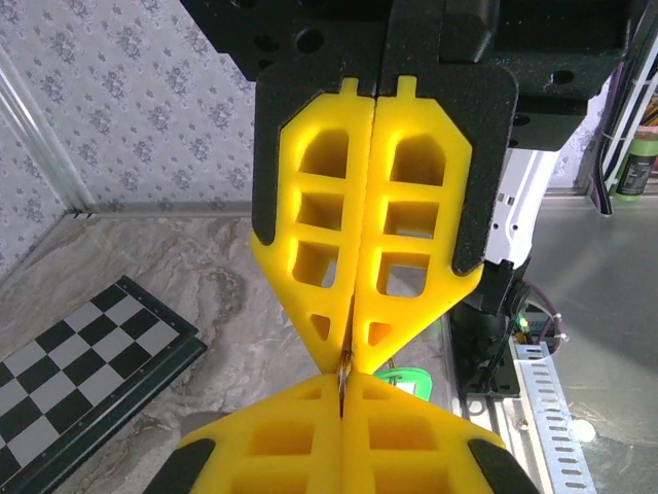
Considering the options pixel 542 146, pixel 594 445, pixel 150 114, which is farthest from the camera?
pixel 150 114

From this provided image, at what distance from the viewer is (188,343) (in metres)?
0.520

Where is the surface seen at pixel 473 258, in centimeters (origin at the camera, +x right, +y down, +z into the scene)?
(2.8, 0.2, 8.0)

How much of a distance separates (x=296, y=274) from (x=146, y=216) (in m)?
0.783

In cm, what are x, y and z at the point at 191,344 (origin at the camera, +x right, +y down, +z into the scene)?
(-18.6, 12.6, 52.6)

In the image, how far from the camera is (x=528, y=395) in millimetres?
464

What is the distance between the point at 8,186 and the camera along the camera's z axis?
0.721 metres

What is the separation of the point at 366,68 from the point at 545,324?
1.782ft

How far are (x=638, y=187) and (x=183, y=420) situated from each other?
0.787 meters

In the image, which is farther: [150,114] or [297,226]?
[150,114]

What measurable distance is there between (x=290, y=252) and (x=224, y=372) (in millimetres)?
476

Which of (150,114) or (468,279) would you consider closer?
(468,279)

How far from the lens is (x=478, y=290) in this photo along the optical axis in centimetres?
43.4

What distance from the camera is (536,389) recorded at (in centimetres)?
46.9

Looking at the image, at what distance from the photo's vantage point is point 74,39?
0.647 m

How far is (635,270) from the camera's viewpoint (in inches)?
23.05

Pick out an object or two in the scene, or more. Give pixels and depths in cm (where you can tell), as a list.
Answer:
- green keys (411, 381)
- chessboard (82, 360): 50.0 cm

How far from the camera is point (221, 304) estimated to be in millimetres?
605
